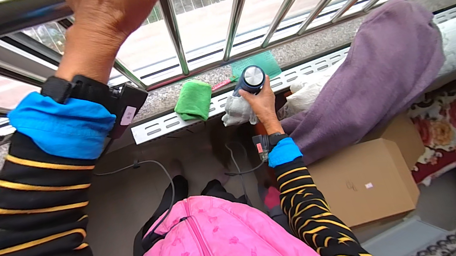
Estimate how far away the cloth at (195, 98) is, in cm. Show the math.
Endpoints: (193, 79), (193, 119)
Actual span: about 13.8 cm
Span in pixels = 119 - 79 = 40 px
Focal length: about 190 px
Depth = focal length * actual span / span in pixels = 190 * 13.8 / 40 = 65.5 cm
